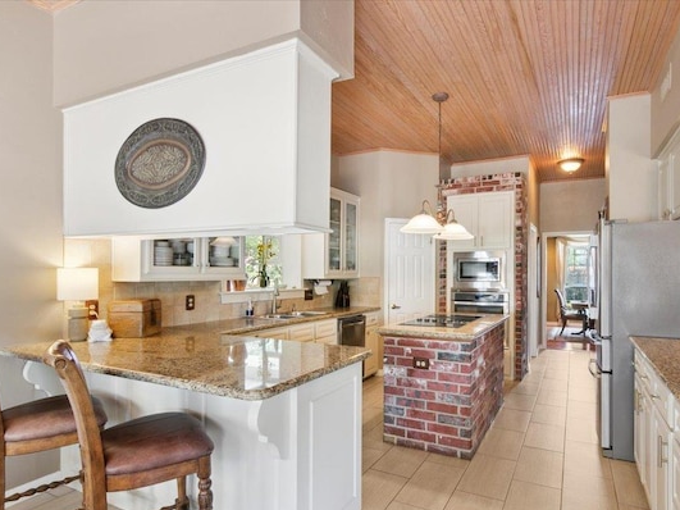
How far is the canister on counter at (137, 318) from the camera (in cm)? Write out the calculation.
Edges: (107, 318), (161, 318)
Physical size: about 34.6 cm
Apparent size = 161 - 107 = 54 px
Focal length: about 410 px
Distance = focal length * physical size / apparent size = 410 * 34.6 / 54 = 262.7 cm
